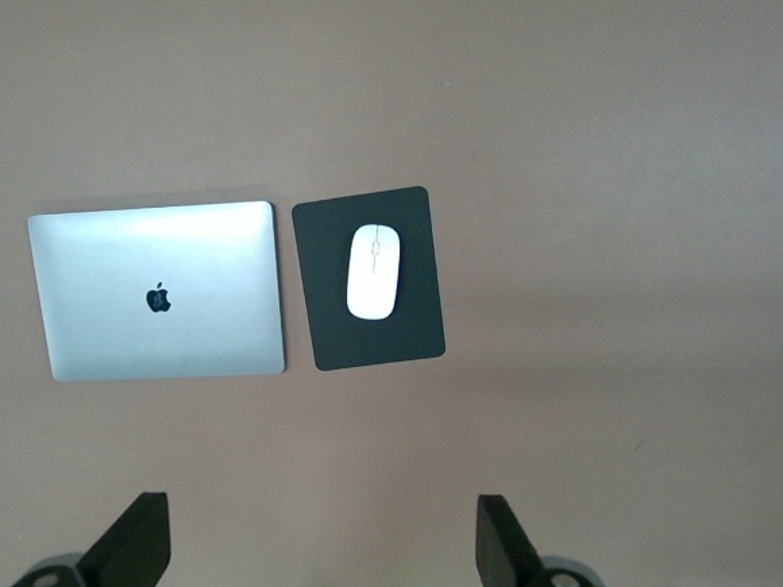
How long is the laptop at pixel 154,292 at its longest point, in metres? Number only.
0.303
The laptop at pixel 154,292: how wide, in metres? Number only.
0.212
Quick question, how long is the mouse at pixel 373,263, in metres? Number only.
0.113
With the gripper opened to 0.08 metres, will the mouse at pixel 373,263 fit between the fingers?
Yes
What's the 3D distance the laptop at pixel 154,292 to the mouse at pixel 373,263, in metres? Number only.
0.273
